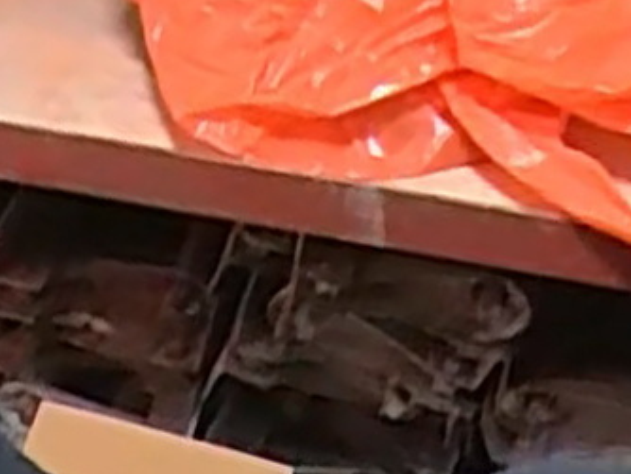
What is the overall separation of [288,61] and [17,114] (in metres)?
0.11

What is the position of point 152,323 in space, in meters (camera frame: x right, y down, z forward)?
(-0.087, 0.046, 0.788)

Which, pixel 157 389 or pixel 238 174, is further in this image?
pixel 157 389

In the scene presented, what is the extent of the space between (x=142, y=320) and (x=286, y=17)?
271mm

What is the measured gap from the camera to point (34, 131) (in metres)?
0.59

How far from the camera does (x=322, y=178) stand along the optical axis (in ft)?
1.86

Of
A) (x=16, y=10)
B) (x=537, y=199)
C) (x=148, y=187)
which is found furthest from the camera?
(x=16, y=10)

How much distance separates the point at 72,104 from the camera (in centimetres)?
60.5

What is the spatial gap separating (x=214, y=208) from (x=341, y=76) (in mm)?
80

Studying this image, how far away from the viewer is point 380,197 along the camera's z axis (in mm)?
560

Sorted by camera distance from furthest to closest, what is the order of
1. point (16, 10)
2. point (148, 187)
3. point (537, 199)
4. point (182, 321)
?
point (182, 321), point (16, 10), point (148, 187), point (537, 199)

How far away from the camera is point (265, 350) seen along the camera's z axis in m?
0.76

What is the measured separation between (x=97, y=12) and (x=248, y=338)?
18.9 cm

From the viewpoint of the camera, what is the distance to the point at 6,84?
616mm

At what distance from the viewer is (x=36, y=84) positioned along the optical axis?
617 mm

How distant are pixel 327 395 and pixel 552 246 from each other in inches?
10.59

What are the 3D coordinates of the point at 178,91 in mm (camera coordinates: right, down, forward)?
(-52, -56, 565)

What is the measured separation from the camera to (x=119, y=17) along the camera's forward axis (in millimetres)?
667

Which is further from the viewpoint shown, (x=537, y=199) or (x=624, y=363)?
(x=624, y=363)

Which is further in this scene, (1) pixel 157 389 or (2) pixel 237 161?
(1) pixel 157 389

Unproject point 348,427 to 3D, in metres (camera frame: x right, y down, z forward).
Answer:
(0.018, 0.105, 0.807)

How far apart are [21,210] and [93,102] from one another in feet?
0.64

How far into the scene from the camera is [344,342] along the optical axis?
751 millimetres
